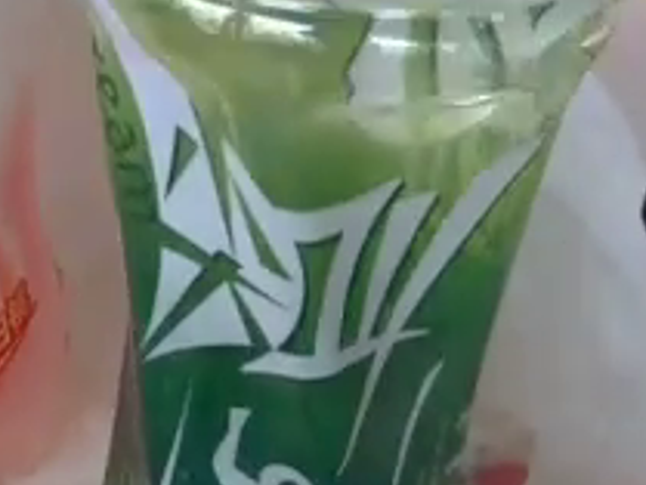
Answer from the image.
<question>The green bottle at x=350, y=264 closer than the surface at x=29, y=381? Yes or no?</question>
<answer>yes</answer>
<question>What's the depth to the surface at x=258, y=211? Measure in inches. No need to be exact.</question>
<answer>5 in</answer>
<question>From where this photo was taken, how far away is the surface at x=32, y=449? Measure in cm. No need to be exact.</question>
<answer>23 cm</answer>
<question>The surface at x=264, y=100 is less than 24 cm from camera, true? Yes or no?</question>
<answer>yes</answer>
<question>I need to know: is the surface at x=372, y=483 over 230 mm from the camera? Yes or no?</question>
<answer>no</answer>
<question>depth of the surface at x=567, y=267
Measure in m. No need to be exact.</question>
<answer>0.19 m</answer>
